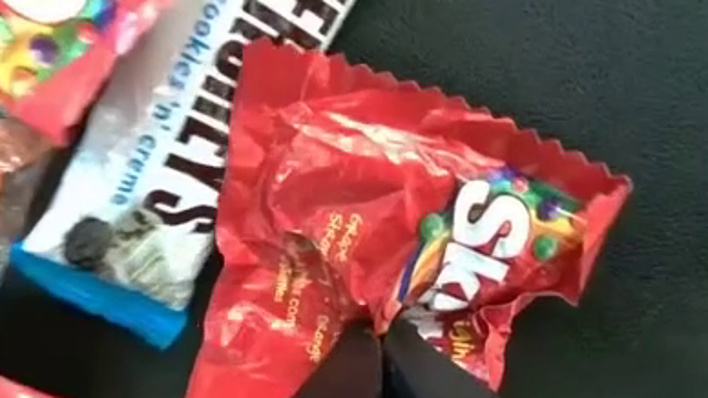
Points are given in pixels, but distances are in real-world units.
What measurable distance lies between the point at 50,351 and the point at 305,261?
0.185 ft

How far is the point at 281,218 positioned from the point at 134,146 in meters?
0.03

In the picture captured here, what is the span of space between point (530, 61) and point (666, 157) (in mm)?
30

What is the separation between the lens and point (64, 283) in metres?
0.10

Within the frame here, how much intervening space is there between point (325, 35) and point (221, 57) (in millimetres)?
17

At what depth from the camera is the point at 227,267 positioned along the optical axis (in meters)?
0.10

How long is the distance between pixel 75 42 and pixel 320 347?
62mm

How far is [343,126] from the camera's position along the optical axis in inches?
3.88

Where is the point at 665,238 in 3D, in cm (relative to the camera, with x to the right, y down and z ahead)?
(5.7, 0.7, 11.0)

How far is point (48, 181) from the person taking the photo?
99mm

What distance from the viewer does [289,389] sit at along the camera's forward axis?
0.10m

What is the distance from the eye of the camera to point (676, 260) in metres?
0.11

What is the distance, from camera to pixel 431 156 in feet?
0.33

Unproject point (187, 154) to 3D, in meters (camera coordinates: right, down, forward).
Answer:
(-0.028, -0.007, 0.098)

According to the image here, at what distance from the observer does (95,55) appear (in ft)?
0.28

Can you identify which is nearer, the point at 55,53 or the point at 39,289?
the point at 55,53

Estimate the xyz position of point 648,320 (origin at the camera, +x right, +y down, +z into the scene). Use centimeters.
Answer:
(5.6, 2.3, 11.3)

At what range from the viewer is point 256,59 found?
95 millimetres
